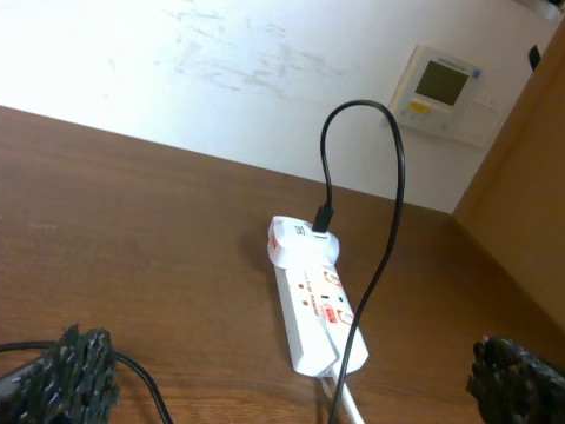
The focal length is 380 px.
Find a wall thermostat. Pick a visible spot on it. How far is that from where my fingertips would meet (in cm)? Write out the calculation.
Where the fingertips would meet: at (299, 351), depth ≈ 9.5 cm
Wall thermostat: at (433, 101), depth ≈ 64.9 cm
Ahead = object depth − fingertip depth = 64.9 − 9.5 = 55.4 cm
Right of the fingertips ≈ 22.7 cm
Down from the fingertips ≈ -22.0 cm
Straight-line distance = √(ahead² + right² + down²) = √(55.4² + 22.7² + (-22.0)²) = 63.8 cm
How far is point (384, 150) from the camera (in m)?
0.690
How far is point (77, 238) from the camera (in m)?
0.354
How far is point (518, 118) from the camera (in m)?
0.683
